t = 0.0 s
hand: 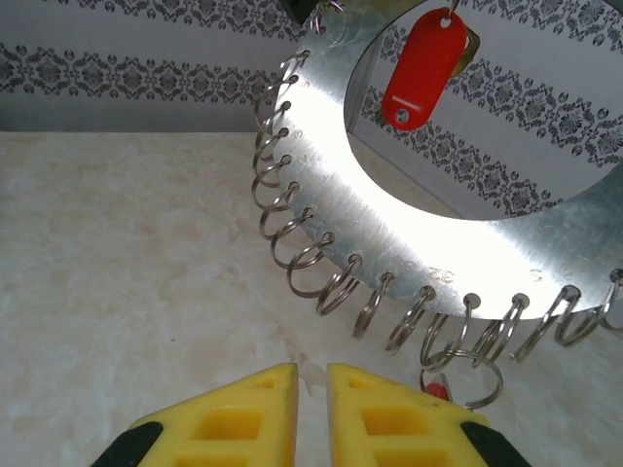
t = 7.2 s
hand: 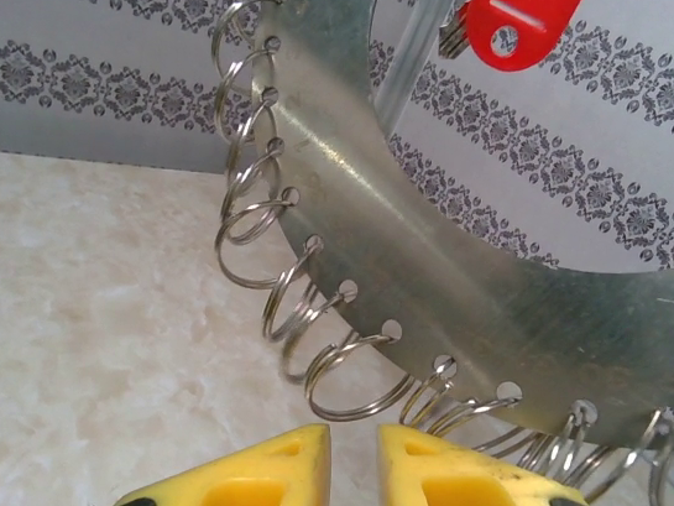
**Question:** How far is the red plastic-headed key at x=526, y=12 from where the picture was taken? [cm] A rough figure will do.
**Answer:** 11cm.

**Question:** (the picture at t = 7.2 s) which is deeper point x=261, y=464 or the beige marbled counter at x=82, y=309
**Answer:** The beige marbled counter at x=82, y=309.

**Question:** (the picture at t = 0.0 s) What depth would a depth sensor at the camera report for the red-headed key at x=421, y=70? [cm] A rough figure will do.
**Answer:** 15cm.

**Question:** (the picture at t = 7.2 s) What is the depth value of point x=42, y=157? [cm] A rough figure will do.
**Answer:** 57cm.

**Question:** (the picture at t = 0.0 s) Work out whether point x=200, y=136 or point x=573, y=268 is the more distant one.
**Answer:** Point x=200, y=136.

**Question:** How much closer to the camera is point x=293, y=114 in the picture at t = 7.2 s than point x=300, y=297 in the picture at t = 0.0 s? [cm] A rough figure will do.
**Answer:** 33cm.

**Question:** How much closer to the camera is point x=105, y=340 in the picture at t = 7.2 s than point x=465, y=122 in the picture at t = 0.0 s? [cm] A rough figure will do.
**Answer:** 31cm.

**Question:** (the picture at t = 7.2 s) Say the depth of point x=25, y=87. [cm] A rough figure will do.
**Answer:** 58cm.

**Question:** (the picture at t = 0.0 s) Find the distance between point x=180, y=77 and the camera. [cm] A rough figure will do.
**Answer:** 69cm.

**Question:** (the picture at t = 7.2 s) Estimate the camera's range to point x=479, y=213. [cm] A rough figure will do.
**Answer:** 74cm.

